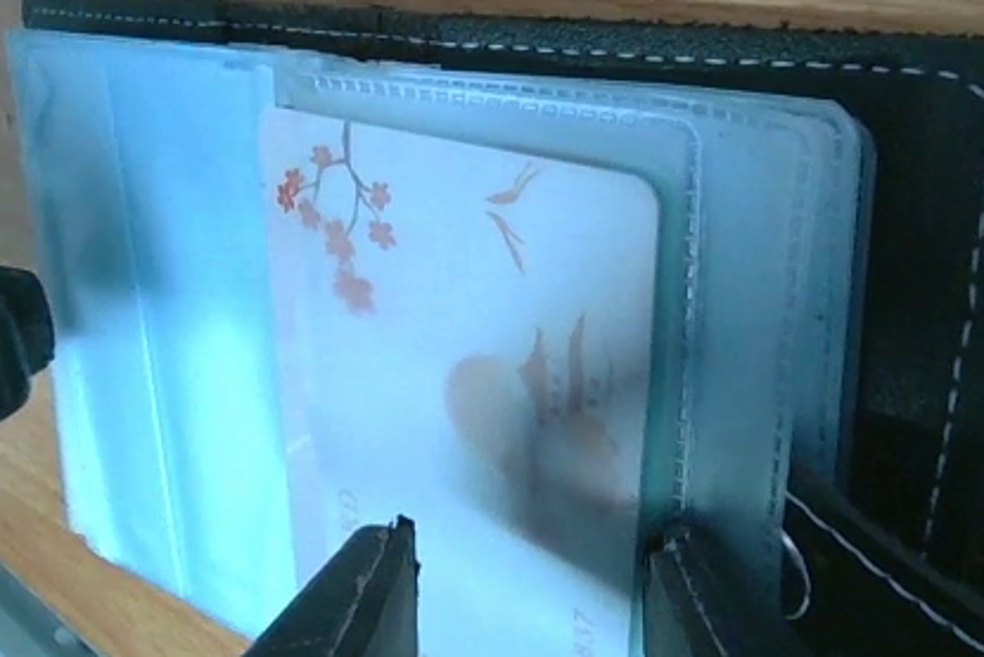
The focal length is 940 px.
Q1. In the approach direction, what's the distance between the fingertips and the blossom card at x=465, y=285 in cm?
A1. 1.5 cm

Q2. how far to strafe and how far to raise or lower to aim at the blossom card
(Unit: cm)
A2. 0.7 cm to the left, 2.5 cm up

